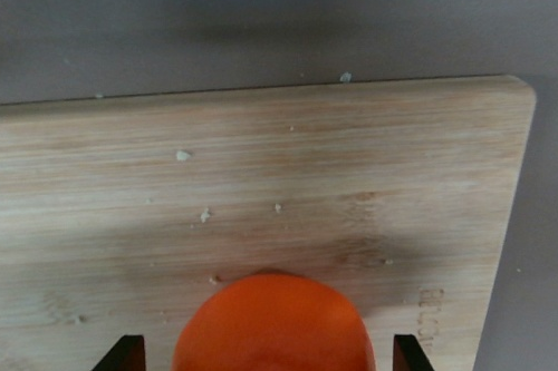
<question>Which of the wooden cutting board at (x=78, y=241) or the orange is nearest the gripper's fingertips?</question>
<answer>orange</answer>
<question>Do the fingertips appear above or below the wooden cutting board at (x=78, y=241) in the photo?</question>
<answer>below</answer>
